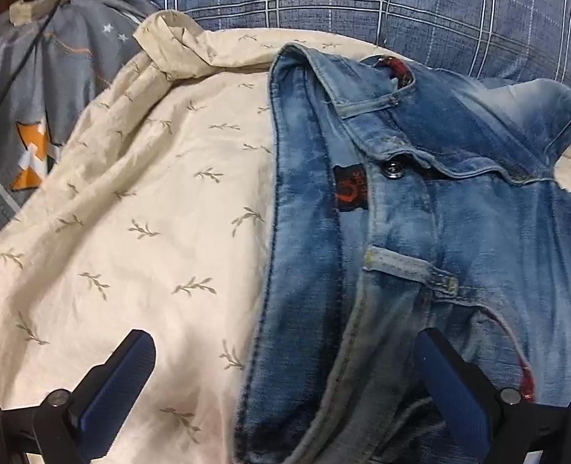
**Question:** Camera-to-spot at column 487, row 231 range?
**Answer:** Approximately 15.4 centimeters.

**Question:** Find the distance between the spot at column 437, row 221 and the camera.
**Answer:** Approximately 16.7 centimeters.

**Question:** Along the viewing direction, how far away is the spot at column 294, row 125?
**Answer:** Approximately 24.7 centimeters.

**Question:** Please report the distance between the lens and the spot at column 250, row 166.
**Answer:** Approximately 20.4 centimeters.

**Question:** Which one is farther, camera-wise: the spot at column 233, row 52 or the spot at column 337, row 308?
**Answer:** The spot at column 233, row 52.

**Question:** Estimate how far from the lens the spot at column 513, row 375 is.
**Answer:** Approximately 10.2 centimeters.

